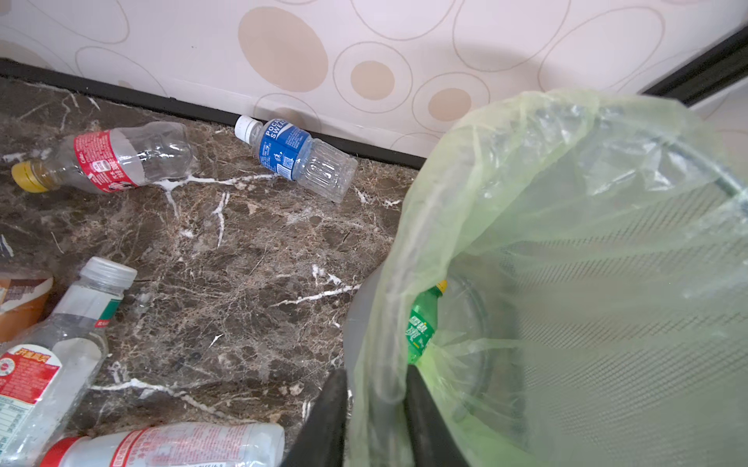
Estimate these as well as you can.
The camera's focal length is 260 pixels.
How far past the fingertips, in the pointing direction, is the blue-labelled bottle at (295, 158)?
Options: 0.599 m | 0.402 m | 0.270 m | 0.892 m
0.270 m

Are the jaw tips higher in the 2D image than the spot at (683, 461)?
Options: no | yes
yes

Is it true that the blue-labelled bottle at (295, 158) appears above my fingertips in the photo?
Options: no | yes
yes

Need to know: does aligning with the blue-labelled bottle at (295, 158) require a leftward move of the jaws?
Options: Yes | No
Yes

